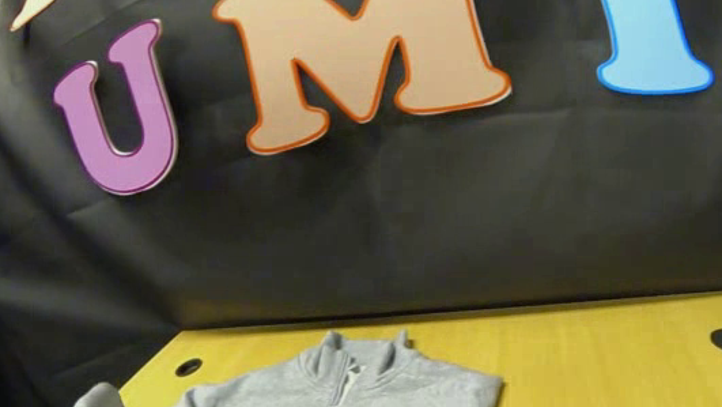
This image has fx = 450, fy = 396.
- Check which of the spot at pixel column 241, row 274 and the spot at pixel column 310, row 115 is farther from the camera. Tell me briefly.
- Farther: the spot at pixel column 241, row 274
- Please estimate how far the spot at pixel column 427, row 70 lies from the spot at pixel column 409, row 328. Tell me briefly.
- Estimated: 41.4 centimetres.
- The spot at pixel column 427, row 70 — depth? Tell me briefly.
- Close to 54.2 centimetres.
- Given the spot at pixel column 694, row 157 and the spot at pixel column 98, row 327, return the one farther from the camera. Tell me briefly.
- Farther: the spot at pixel column 98, row 327
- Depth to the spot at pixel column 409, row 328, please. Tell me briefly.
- It's roughly 61.2 centimetres from the lens.
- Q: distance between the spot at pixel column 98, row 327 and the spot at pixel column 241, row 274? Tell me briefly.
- Roughly 33.6 centimetres in a straight line.
